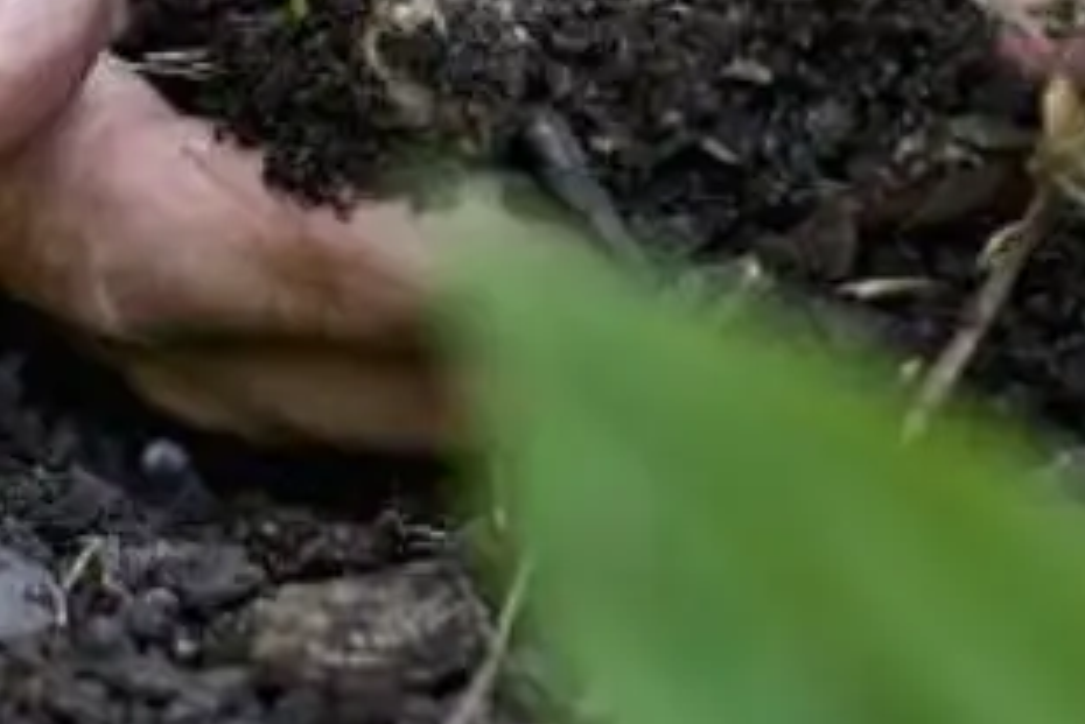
Please tell me the depth of the spot at (915, 316) as seen from the camera.
A) 124.3 cm
B) 77.4 cm
B
Find the distance between the gray stone at (372, 627) and the camera.
A) 47.0 cm
B) 30.0 cm
C) 19.2 cm
D) 73.5 cm
D
Distance, the gray stone at (372, 627) to the spot at (1076, 40)?
A) 11.8 cm
B) 6.8 cm
C) 20.6 cm
D) 35.9 cm
A
Does the spot at (316, 148) sit beyond the 40 cm mark from the camera?
A) No
B) Yes
B
What's the camera's distance to the spot at (64, 225)?
A) 350.2 cm
B) 81.2 cm
C) 168.7 cm
B
What depth does the camera see the spot at (1076, 40) at?
A) 48.5 cm
B) 127.9 cm
C) 29.9 cm
D) 78.8 cm
D
